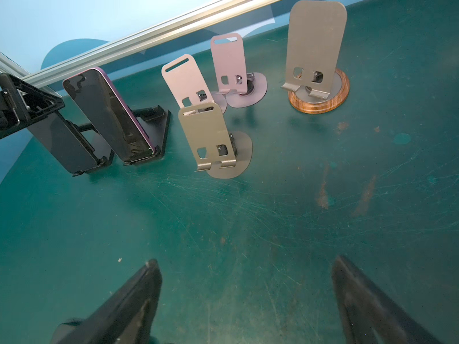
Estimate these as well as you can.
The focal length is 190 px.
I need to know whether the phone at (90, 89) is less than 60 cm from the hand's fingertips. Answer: yes
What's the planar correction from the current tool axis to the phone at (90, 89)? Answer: left 21.9 cm, up 4.5 cm
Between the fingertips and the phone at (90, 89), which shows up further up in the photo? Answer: the phone at (90, 89)
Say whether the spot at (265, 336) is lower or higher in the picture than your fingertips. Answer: lower
